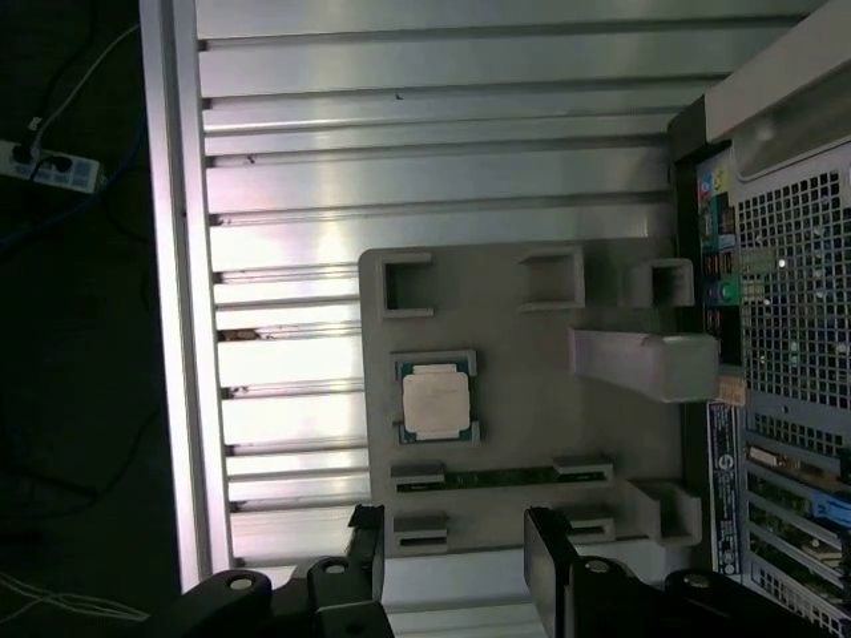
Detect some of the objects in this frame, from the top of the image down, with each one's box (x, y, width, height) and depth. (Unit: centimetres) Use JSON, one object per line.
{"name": "white power strip", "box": [0, 140, 101, 54], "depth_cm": 112.7}
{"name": "gray plastic tray", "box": [359, 239, 322, 317], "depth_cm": 35.8}

